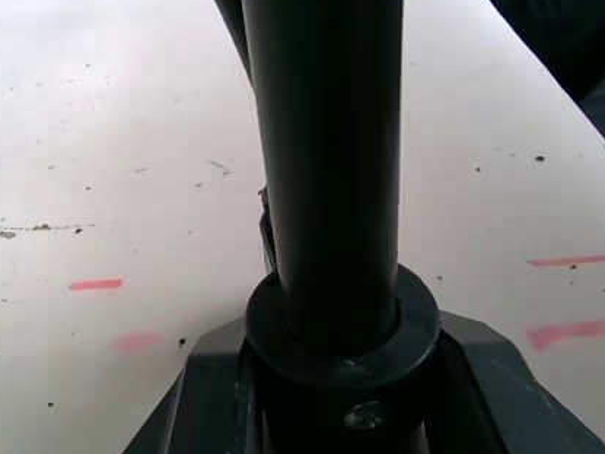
shallower of the surface at x=458, y=380 and the surface at x=513, y=149 = surface at x=458, y=380
lens-to-surface at x=101, y=232 distance (centimeters) = 13
depth of the surface at x=404, y=323 (centimeters) = 8
depth reading for the surface at x=118, y=269 (centimeters) = 12
depth of the surface at x=264, y=81 (centimeters) = 6
the surface at x=592, y=307 camera range (centimeters) = 12
